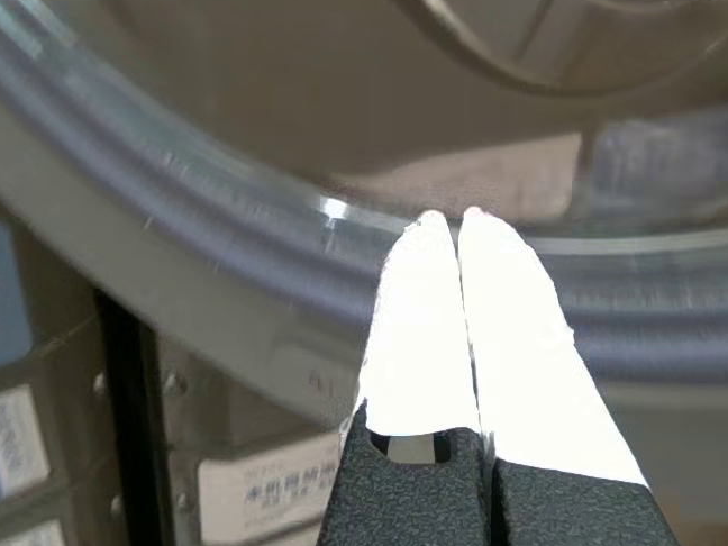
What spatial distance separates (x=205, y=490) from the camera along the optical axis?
608mm

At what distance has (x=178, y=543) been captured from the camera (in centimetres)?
65.3

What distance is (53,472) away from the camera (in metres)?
0.523

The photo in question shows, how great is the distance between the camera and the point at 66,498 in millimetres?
546

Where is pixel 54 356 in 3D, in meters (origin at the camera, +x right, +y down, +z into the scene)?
(-0.197, 0.053, 0.476)

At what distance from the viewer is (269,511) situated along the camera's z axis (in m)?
0.650

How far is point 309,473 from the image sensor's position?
0.644 metres

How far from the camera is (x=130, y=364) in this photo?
22.16 inches

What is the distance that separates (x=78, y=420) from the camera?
522mm

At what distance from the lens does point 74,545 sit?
1.896 feet
